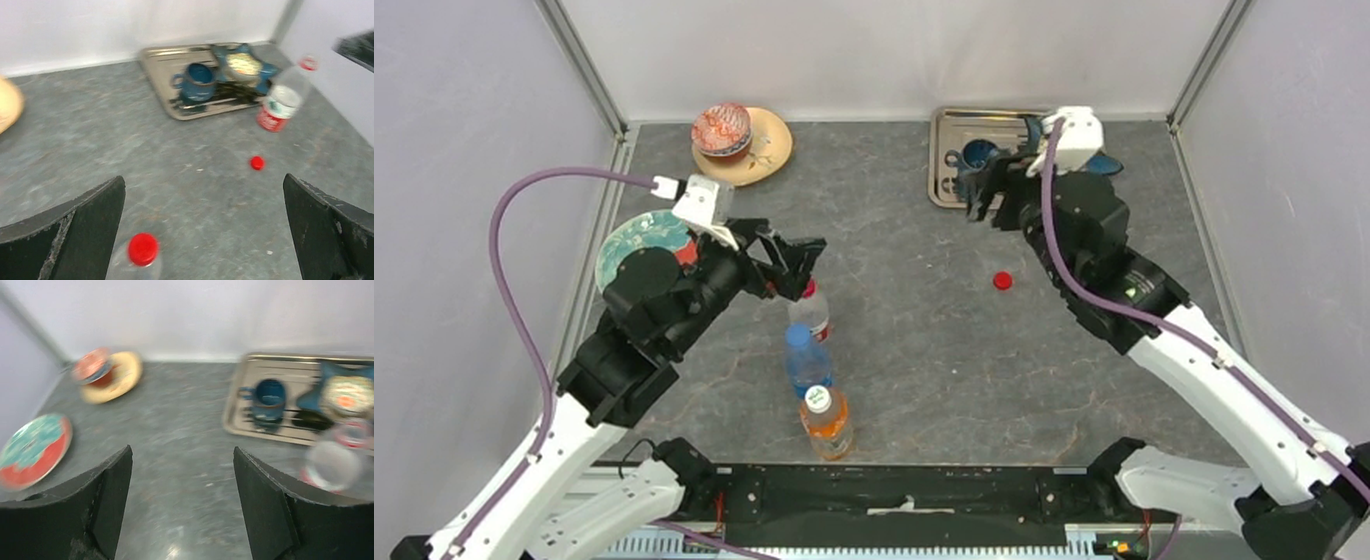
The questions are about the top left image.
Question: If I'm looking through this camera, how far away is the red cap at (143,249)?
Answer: 28 cm

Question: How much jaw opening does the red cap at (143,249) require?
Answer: 3 cm

